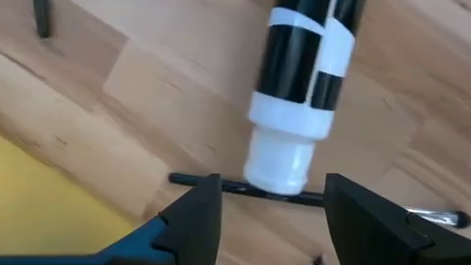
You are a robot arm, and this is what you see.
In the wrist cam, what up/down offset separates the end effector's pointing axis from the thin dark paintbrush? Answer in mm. 27 mm down.
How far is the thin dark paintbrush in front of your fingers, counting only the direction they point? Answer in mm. Approximately 42 mm.
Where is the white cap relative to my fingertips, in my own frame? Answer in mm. 2 mm right, 2 mm up and 16 mm forward.
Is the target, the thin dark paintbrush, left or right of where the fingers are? Left.
